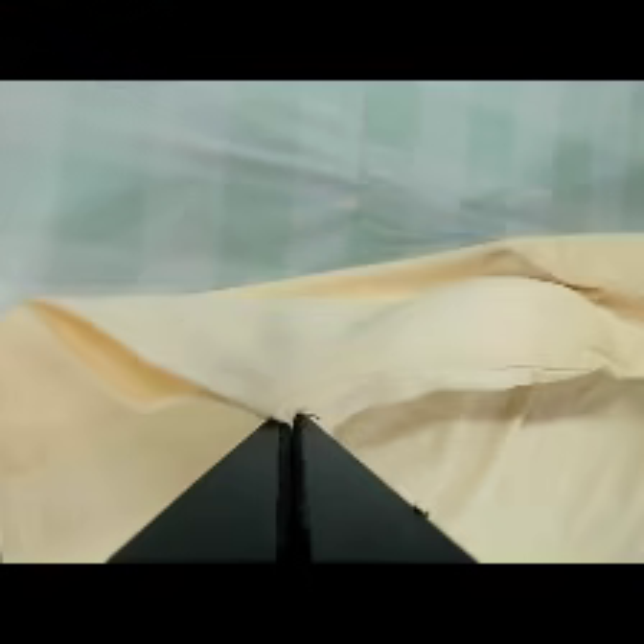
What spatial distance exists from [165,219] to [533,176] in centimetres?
26.4

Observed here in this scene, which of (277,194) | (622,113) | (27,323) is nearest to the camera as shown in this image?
(27,323)

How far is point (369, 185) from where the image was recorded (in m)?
0.395

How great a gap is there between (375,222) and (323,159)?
0.048m

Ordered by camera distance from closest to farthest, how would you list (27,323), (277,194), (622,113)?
1. (27,323)
2. (277,194)
3. (622,113)

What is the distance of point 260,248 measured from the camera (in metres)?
0.359

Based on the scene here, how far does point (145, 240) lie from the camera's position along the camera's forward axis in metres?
0.327

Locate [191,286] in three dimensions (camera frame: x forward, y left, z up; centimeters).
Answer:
(33.9, 5.3, 2.3)

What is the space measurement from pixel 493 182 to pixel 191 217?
0.693 ft

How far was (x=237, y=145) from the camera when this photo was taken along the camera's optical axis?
35.2 centimetres

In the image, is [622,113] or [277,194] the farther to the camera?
[622,113]

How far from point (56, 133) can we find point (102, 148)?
0.021 m

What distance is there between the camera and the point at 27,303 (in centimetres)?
29.7

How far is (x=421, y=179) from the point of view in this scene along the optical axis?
41.5 centimetres

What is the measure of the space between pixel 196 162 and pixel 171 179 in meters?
0.017

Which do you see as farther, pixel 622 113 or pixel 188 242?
pixel 622 113

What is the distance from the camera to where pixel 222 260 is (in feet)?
1.140

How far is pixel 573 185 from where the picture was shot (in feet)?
1.597

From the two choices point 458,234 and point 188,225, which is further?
point 458,234

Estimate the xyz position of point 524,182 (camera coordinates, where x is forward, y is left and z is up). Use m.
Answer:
(0.461, -0.150, 0.101)

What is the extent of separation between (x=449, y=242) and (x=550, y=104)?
135 mm

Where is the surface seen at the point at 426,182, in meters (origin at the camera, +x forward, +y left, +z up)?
(0.417, -0.077, 0.091)

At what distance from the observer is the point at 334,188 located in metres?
0.383
